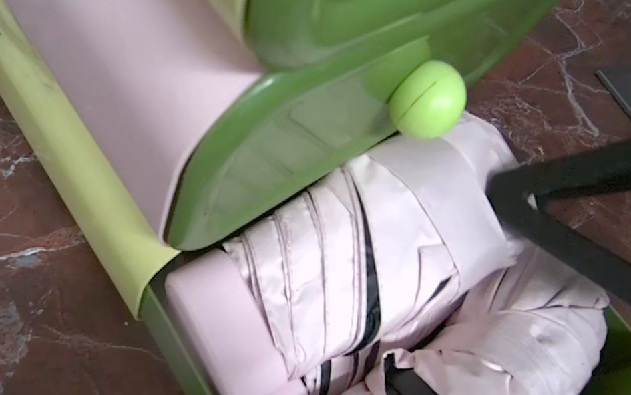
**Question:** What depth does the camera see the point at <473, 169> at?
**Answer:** 0.203m

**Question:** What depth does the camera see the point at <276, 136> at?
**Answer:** 0.115m

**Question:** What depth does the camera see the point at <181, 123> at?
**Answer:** 0.093m

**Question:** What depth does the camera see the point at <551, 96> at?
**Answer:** 0.437m

